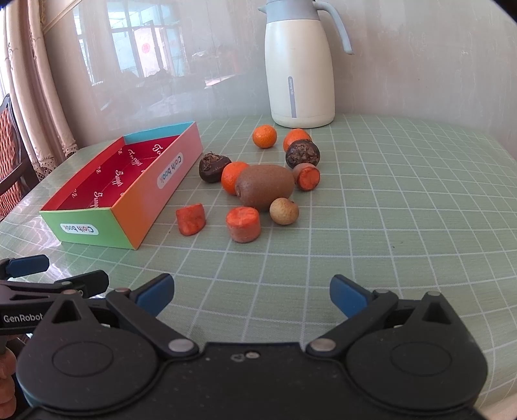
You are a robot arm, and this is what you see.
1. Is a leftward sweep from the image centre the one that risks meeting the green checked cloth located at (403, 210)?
No
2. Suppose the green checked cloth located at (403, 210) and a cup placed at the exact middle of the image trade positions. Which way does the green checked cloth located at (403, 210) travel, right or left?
Left
